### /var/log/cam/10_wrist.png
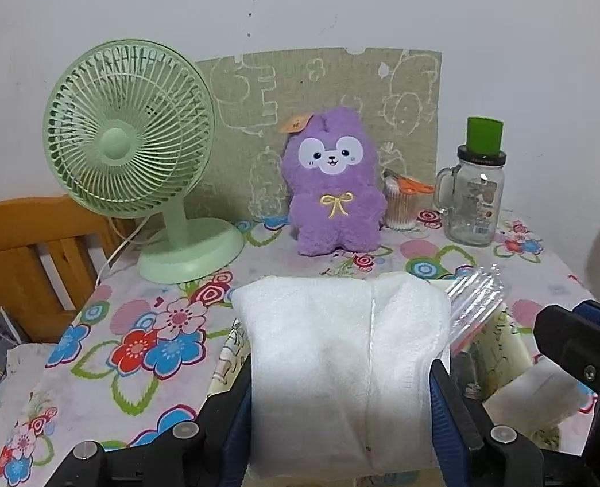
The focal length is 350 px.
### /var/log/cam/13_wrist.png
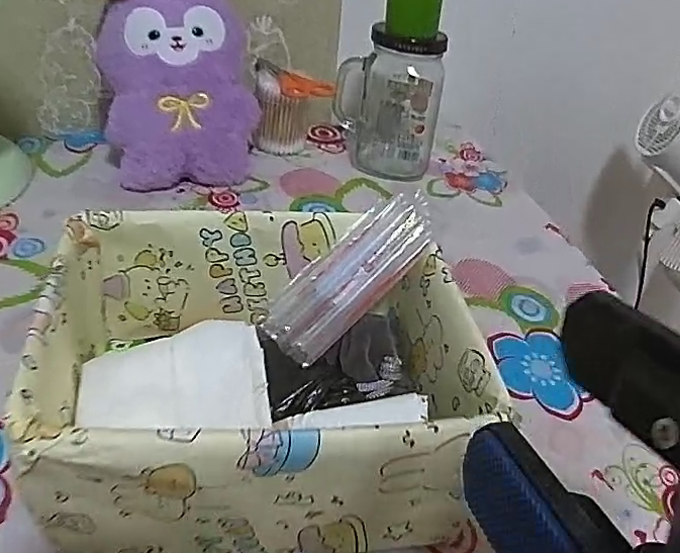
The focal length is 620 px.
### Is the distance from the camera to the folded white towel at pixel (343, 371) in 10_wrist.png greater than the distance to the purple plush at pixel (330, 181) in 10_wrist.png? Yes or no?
no

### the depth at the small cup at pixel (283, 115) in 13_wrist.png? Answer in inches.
23.1 inches

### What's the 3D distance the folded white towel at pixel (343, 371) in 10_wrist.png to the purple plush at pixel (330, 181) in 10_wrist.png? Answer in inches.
15.3 inches

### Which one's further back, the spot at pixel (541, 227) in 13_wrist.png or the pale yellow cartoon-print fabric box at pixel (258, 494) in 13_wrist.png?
the spot at pixel (541, 227) in 13_wrist.png

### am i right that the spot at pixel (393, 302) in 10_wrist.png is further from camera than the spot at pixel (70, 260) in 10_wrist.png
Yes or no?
no

